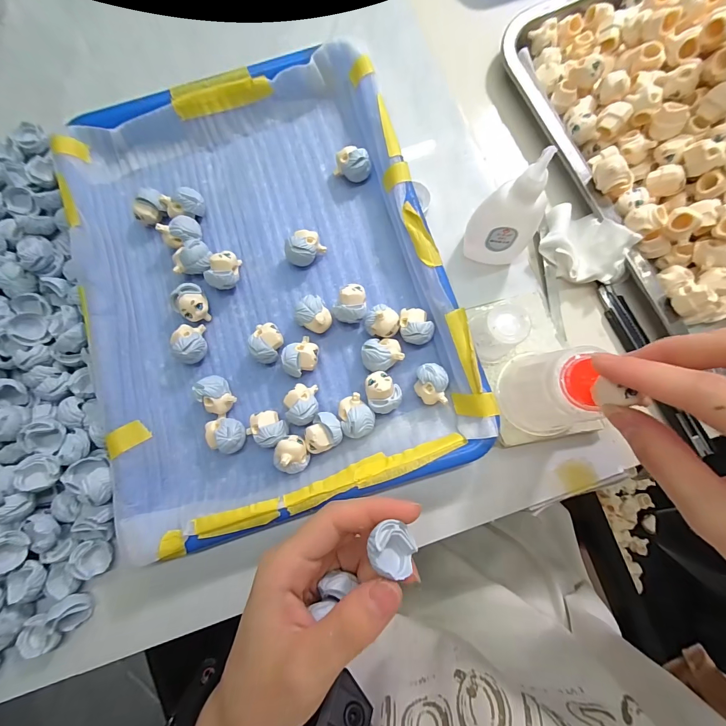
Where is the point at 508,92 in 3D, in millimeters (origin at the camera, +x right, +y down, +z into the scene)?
(122, -227, 288)

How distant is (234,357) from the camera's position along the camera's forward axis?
0.842ft

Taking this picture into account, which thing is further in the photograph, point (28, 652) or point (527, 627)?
point (527, 627)

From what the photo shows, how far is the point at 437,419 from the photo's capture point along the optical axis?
0.805 ft

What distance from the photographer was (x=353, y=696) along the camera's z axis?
0.622 ft

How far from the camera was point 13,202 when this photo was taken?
28.0cm

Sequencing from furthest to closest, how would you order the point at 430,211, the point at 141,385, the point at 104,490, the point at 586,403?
the point at 430,211, the point at 141,385, the point at 104,490, the point at 586,403

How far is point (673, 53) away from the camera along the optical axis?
241 millimetres

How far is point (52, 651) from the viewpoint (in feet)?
0.742

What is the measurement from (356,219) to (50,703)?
89.4 cm

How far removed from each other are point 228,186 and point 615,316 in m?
0.320

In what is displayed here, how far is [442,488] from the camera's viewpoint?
23.9 centimetres

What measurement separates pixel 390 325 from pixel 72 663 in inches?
12.22

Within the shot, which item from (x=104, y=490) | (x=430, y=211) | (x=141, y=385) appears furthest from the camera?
(x=430, y=211)

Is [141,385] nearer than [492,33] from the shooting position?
Yes

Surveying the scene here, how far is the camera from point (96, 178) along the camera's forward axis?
0.274 m

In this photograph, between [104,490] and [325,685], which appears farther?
[104,490]

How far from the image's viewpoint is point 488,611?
278 millimetres

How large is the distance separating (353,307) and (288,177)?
0.431ft

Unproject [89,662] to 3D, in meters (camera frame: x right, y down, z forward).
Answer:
(-0.183, 0.200, 0.229)

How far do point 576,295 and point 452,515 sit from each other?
7.54 inches

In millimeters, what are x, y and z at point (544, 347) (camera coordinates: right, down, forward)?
(132, -11, 249)

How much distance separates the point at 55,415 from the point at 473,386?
289 mm
